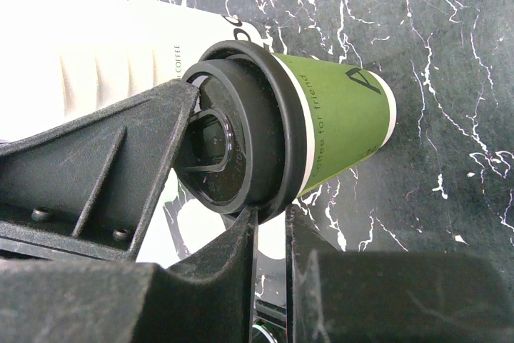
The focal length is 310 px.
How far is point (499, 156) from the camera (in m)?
0.17
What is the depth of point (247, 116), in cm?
11.6
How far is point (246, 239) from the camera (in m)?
0.10
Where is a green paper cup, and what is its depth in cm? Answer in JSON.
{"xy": [304, 110], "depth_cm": 12.4}
